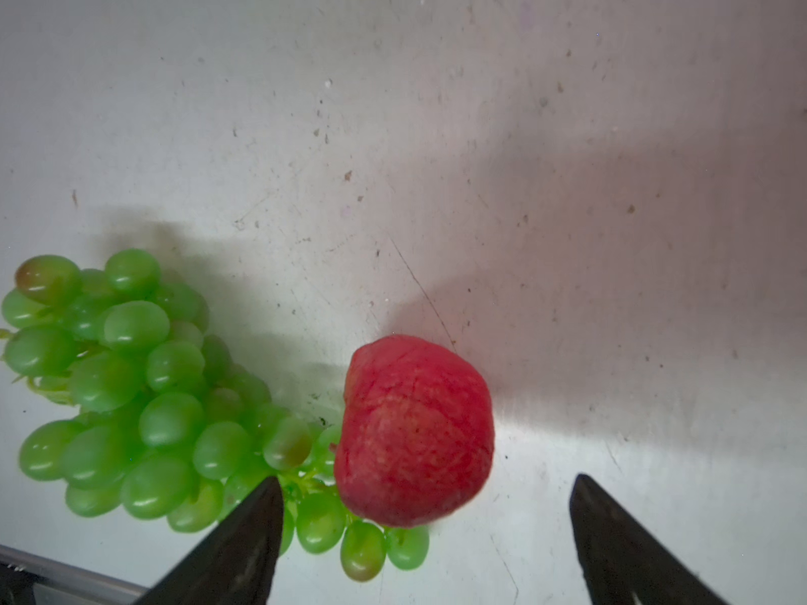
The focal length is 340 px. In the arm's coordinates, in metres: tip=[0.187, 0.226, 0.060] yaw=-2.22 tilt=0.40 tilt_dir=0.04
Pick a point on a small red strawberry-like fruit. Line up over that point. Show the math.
Small red strawberry-like fruit: at (414, 429)
Going straight down, the gripper lands at: (419, 494)
Offset right in the image ≈ -0.001 m
Offset up in the image ≈ 0.018 m
Image right, in the arm's axes = (cos(yaw), sin(yaw)) = (cos(-2.22), sin(-2.22)) = (-0.605, -0.797)
Image up, in the arm's axes = (-sin(yaw), cos(yaw)) = (0.797, -0.605)
Move = offset right × image right + offset up × image up = -0.001 × (-0.605, -0.797) + 0.018 × (0.797, -0.605) = (0.015, -0.010) m
Goal = tip + move = (0.187, 0.226) + (0.015, -0.010) = (0.202, 0.216) m
Length of the move = √(0.015² + (-0.010)²) = 0.018 m
Already lined up (within 0.02 m)? 0.018 < 0.02, so yes
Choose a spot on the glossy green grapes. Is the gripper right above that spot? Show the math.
Glossy green grapes: at (139, 399)
Going straight down, the gripper lands at: (419, 494)
Offset right in the image ≈ -0.105 m
Offset up in the image ≈ 0.012 m
Image right, in the arm's axes = (cos(yaw), sin(yaw)) = (cos(-2.22), sin(-2.22)) = (-0.605, -0.797)
Image up, in the arm's axes = (-sin(yaw), cos(yaw)) = (0.797, -0.605)
Move = offset right × image right + offset up × image up = -0.105 × (-0.605, -0.797) + 0.012 × (0.797, -0.605) = (0.073, 0.076) m
Goal = tip + move = (0.187, 0.226) + (0.073, 0.076) = (0.260, 0.302) m
Length of the move = √(0.073² + 0.076²) = 0.105 m
Lined up (within 0.02 m)? 0.105 ≥ 0.02, so no
